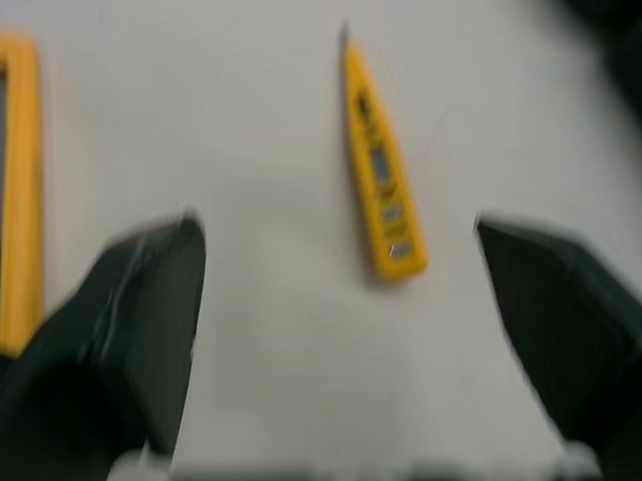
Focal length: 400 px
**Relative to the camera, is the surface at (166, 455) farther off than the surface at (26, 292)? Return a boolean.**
false

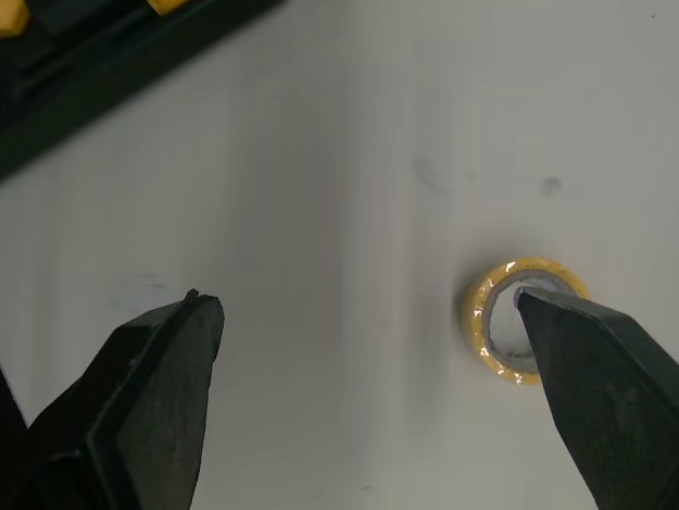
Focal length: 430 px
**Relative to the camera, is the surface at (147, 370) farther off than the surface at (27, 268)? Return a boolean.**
false

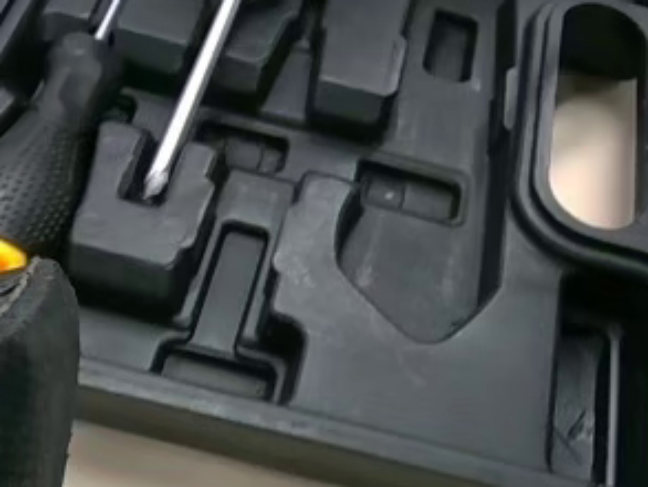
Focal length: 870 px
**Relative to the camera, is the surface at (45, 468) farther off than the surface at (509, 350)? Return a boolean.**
false

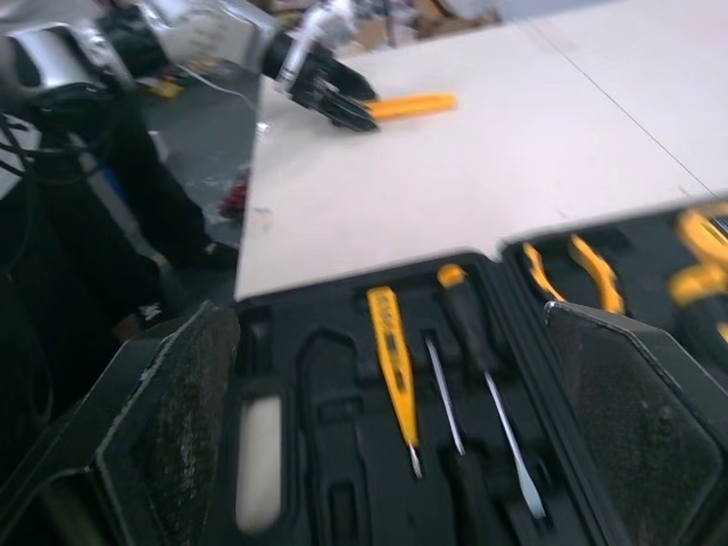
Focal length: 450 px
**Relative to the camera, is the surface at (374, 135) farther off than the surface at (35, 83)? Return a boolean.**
true

